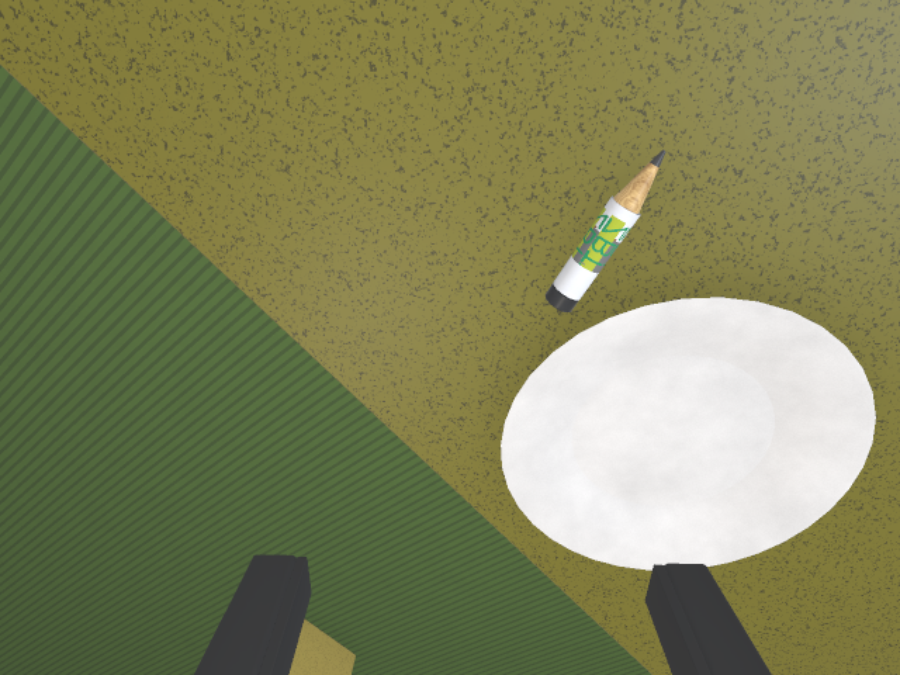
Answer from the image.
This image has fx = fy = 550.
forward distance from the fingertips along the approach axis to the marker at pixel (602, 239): 20.7 centimetres
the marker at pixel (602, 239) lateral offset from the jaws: 7.4 centimetres right
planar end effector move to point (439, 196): 1.3 centimetres left / 3.2 centimetres up
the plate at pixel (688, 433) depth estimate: 36.6 centimetres
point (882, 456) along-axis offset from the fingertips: 22.0 centimetres
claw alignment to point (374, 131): 4.7 centimetres left / 6.5 centimetres up
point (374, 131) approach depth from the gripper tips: 23.1 centimetres
